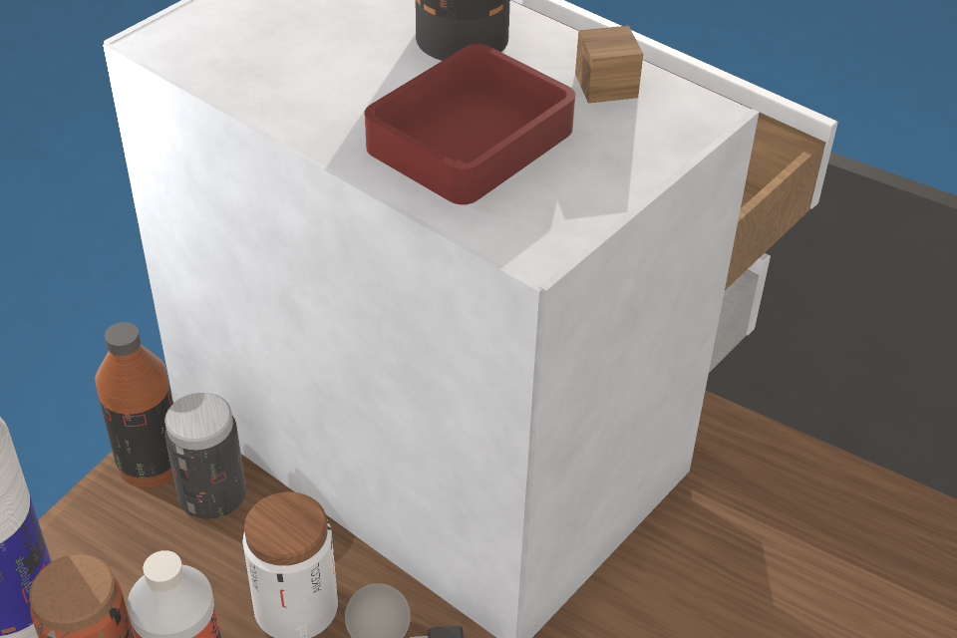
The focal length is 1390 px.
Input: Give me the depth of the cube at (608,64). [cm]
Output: 105.3 centimetres
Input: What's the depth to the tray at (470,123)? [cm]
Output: 104.8 centimetres
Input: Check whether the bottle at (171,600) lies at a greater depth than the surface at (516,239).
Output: Yes
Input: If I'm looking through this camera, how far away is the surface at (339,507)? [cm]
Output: 129.5 centimetres
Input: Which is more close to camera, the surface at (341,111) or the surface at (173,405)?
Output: The surface at (341,111)
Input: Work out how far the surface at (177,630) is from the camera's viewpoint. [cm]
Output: 110.7 centimetres
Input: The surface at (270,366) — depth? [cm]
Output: 123.2 centimetres
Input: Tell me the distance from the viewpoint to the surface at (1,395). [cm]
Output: 268.8 centimetres
